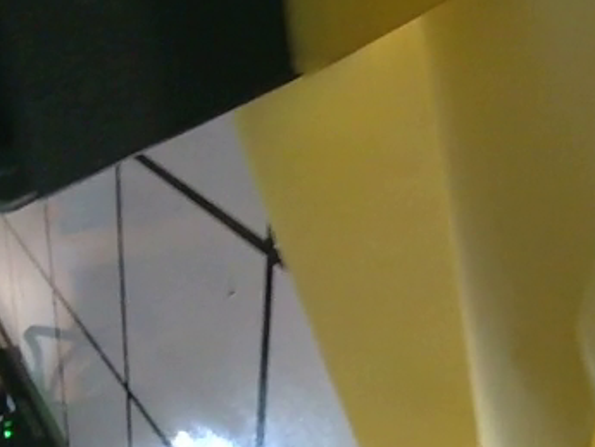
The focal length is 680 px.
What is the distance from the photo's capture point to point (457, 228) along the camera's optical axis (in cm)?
10.7

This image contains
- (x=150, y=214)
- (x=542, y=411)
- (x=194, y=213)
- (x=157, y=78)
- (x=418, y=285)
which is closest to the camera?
(x=157, y=78)

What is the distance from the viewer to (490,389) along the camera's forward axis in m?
0.106

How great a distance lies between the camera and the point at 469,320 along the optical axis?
108 mm

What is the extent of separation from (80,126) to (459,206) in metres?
0.057

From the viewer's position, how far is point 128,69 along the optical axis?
0.074 m

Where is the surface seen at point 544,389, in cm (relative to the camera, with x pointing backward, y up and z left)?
(-9.6, -2.4, -3.6)

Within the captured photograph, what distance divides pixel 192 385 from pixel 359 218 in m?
0.109

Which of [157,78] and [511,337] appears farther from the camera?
[511,337]

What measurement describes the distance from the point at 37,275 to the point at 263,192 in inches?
10.11

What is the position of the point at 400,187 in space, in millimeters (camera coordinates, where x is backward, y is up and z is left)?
(-117, 6, -18)

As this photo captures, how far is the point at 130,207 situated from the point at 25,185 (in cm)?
15.2

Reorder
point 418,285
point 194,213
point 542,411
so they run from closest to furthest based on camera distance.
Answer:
1. point 542,411
2. point 418,285
3. point 194,213

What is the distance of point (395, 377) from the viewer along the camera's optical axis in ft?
0.416

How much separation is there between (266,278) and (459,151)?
71mm

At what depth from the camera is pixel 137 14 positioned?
7.2 centimetres

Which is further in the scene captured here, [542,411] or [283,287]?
[283,287]

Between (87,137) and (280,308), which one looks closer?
(87,137)

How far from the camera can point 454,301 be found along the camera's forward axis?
0.363ft

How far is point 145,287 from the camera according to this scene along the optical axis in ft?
0.773

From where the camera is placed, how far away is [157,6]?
7.2cm

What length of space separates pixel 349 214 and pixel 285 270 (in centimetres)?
2.9

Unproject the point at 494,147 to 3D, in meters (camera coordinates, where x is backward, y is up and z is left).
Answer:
(-0.098, 0.011, -0.029)
